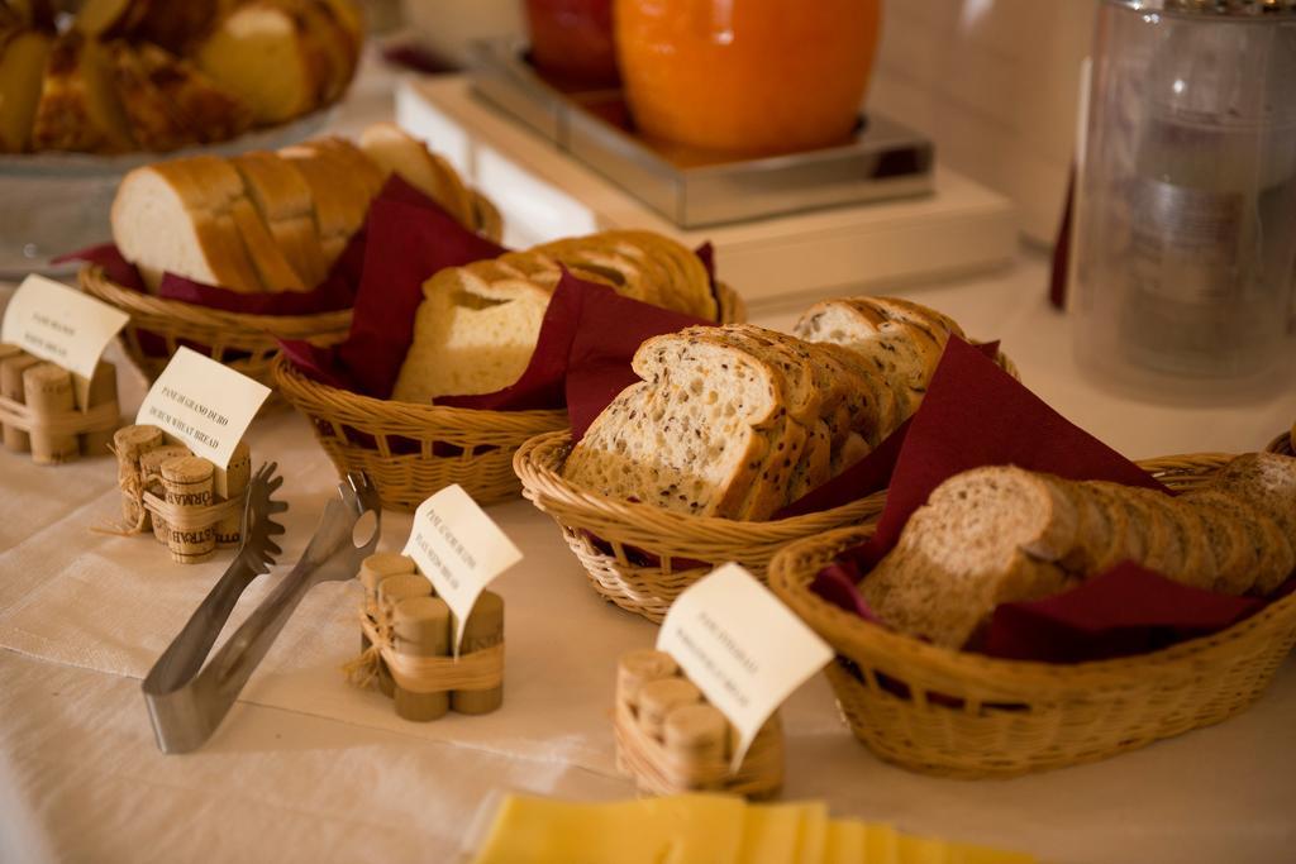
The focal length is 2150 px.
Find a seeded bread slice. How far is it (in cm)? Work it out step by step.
Location: (697, 424)
Edge pixels: (576, 483), (775, 375)
Apparent size = √((775 - 576)² + (483 - 375)²) = 226 px
Physical size ≈ 11.7 cm
Distance from the camera = focal length × physical size / apparent size = 2150 × 11.7 / 226 = 111.3 cm
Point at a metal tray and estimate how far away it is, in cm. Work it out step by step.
Location: (694, 167)
Edge pixels: (476, 90), (930, 191)
Apparent size = √((930 - 476)² + (191 - 90)²) = 465 px
Physical size ≈ 34.1 cm
Distance from the camera = focal length × physical size / apparent size = 2150 × 34.1 / 465 = 157.7 cm
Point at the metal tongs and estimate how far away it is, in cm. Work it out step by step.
Location: (249, 644)
Edge pixels: (156, 735), (356, 473)
Apparent size = √((356 - 156)² + (735 - 473)²) = 330 px
Physical size ≈ 16.7 cm
Distance from the camera = focal length × physical size / apparent size = 2150 × 16.7 / 330 = 108.8 cm
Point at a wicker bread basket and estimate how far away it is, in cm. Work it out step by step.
Location: (657, 534)
Edge pixels: (525, 495), (875, 515)
Apparent size = √((875 - 525)² + (515 - 495)²) = 351 px
Physical size ≈ 17.6 cm
Distance from the camera = focal length × physical size / apparent size = 2150 × 17.6 / 351 = 107.8 cm
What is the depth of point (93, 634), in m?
1.14
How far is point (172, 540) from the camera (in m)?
1.20
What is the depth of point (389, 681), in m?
1.07
